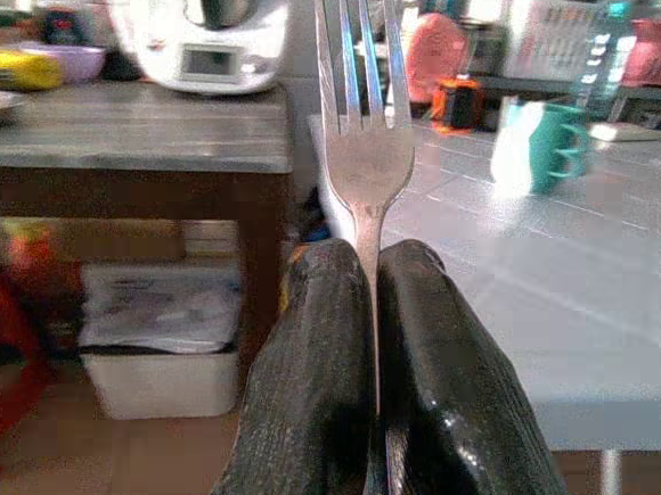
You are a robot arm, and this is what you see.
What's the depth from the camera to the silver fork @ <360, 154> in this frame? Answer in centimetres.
Close to 11.8 centimetres.
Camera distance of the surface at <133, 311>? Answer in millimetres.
That's 1006 millimetres.
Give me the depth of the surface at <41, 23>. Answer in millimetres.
1014 millimetres, roughly.
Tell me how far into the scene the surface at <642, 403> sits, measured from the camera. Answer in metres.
Looks like 0.221 metres.
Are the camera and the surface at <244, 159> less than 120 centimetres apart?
Yes.
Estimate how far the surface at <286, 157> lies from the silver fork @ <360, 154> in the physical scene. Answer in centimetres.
roughly 47.9 centimetres
